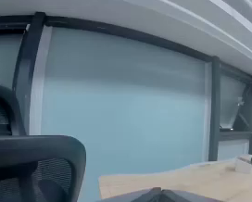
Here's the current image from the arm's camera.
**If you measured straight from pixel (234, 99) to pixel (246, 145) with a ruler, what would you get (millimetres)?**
My estimate is 794 mm.

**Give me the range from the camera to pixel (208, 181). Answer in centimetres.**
Maybe 56.8 cm.

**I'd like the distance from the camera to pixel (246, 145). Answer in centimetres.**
About 160.9 cm from the camera.

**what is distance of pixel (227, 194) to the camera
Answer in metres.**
Estimated at 0.409 m.

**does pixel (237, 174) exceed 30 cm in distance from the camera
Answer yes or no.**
yes

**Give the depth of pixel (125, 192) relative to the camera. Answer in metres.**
Maybe 0.523 m.

